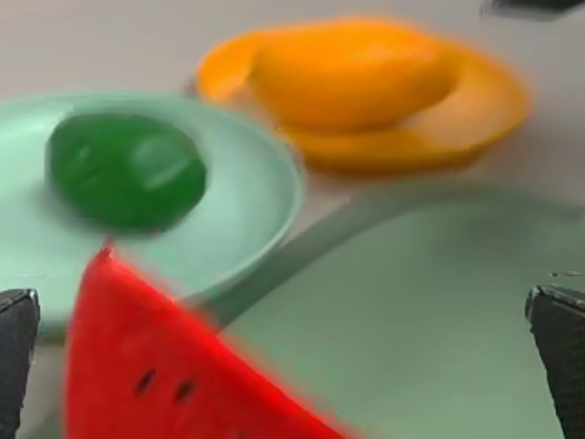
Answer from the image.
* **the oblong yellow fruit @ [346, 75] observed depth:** 38.4 centimetres
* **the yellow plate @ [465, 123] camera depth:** 41.5 centimetres
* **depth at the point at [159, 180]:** 30.0 centimetres
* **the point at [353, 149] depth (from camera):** 37.3 centimetres
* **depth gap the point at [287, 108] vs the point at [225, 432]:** 24.4 centimetres
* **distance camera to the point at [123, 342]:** 16.4 centimetres
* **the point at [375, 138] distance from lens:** 38.8 centimetres
